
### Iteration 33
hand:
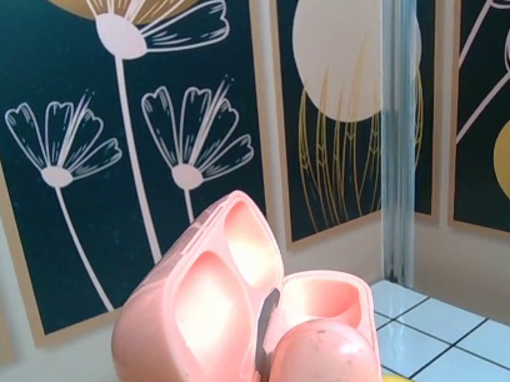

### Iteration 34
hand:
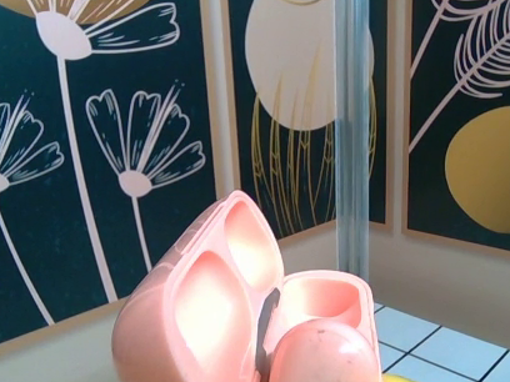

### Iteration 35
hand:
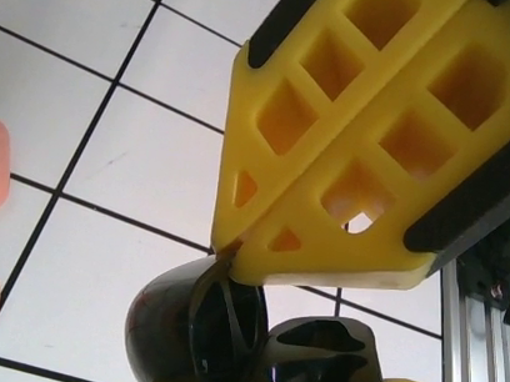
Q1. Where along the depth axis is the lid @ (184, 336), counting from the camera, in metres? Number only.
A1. 0.067

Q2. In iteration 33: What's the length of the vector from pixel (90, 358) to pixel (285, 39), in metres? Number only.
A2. 0.467

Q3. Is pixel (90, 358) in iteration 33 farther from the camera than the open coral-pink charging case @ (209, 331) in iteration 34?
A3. Yes.

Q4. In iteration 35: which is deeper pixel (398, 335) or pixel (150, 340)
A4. pixel (398, 335)

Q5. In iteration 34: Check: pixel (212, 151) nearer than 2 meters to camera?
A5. Yes.

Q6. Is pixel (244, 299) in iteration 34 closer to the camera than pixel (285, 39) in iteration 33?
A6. Yes.

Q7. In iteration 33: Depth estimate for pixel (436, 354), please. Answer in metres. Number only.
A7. 0.614

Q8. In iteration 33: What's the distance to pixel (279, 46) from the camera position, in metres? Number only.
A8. 0.668

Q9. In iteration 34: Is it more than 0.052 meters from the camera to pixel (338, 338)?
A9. Yes.

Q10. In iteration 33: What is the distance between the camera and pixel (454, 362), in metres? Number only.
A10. 0.592

